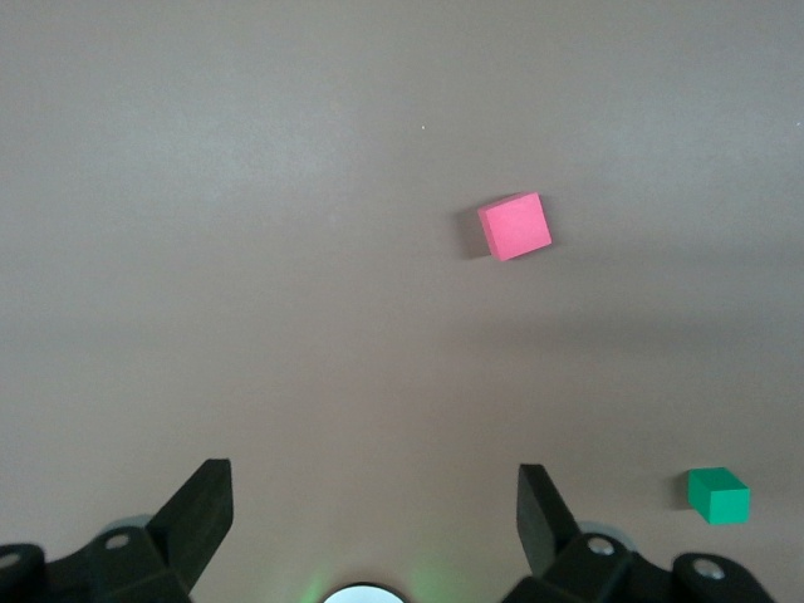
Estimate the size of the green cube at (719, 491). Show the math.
Real size ≈ 7.2 cm
Endpoints: (719, 467), (719, 524)
Apparent size = 524 - 467 = 57 px
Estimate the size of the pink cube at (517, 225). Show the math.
Real size ≈ 6.5 cm
Endpoints: (485, 236), (542, 217)
Apparent size = √((542 - 485)² + (236 - 217)²) = 60 px
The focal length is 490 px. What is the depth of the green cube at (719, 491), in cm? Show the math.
Depth = focal length × real size / apparent size = 490 × 7.2 / 57 = 61.9 cm
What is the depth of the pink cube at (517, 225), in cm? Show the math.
Depth = focal length × real size / apparent size = 490 × 6.5 / 60 = 53.1 cm
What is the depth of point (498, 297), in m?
0.61
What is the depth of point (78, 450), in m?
0.67
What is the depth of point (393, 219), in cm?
59.3
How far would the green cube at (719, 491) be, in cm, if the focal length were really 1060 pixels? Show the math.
Depth = focal length × real size / apparent size = 1060 × 7.2 / 57 = 133.9 cm
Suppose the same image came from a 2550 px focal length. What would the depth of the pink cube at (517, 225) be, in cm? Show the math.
Depth = focal length × real size / apparent size = 2550 × 6.5 / 60 = 276.2 cm
